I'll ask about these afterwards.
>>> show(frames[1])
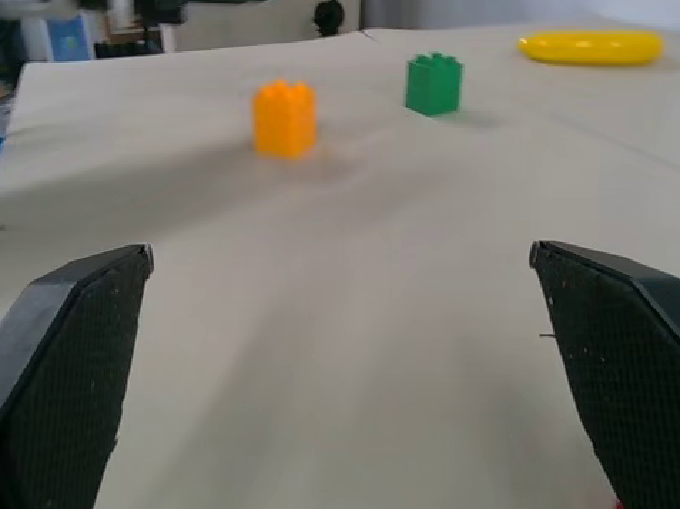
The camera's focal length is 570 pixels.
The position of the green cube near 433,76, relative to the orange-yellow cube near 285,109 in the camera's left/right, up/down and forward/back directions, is 107 millimetres to the right, 39 millimetres up and 74 millimetres forward.
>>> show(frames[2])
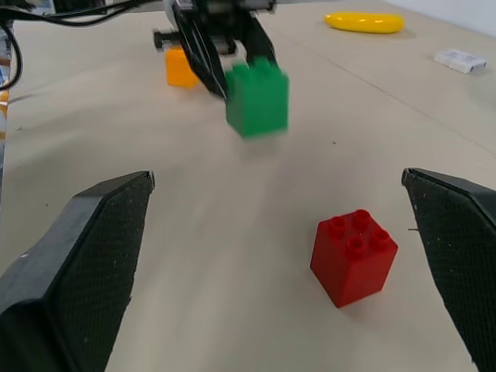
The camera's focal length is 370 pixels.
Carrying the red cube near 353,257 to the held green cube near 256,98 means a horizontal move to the left in the frame.
